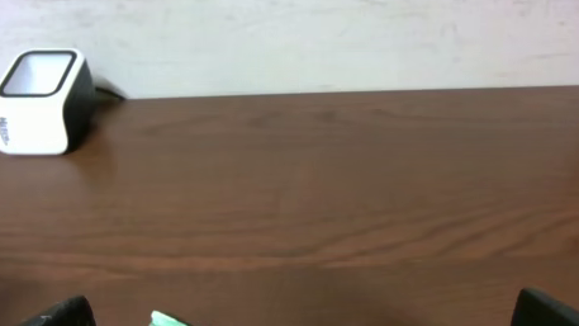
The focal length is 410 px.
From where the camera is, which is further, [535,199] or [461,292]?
[535,199]

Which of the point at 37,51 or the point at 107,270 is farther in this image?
the point at 37,51

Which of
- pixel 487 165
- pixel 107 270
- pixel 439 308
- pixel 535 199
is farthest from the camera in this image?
pixel 487 165

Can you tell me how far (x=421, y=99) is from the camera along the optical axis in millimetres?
595

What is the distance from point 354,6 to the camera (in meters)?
0.556

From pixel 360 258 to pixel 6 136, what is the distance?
0.408m

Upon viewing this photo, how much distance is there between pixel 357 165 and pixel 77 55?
360mm

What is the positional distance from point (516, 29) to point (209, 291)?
1.804 ft

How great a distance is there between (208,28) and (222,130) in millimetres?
146

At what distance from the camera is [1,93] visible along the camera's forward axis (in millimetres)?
464

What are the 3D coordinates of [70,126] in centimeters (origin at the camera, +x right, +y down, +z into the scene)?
(-25.0, -4.2, 47.4)

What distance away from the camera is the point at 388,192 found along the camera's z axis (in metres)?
0.408

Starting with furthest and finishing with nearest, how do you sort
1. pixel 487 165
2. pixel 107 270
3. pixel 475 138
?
pixel 475 138, pixel 487 165, pixel 107 270

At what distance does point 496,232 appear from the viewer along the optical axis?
354 millimetres

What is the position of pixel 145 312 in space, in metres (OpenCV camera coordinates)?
(-0.103, 0.107, 0.291)

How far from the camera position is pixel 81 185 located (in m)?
0.425

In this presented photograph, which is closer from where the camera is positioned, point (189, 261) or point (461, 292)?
point (461, 292)

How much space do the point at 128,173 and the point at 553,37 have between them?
1.977 ft

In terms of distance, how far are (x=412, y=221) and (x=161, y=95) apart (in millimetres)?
412

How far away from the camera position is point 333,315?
0.285 m

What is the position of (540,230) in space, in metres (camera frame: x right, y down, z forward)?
(0.223, 0.060, 0.357)

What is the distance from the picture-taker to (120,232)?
36.3 cm

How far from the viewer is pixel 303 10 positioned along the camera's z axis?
1.824 feet
